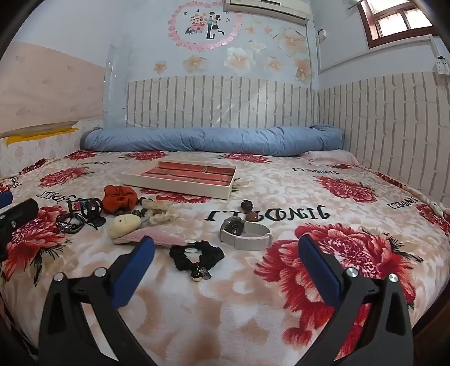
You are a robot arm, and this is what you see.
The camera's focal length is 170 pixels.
[request] If this photo were printed and then turned round through a half circle, which side would the shallow white box seen at column 132, row 177 be on, left or right?
[reply] right
[request] When the shallow white box seen at column 132, row 177 is dragged toward the photo's centre, which side of it leads, right or left?
[reply] right
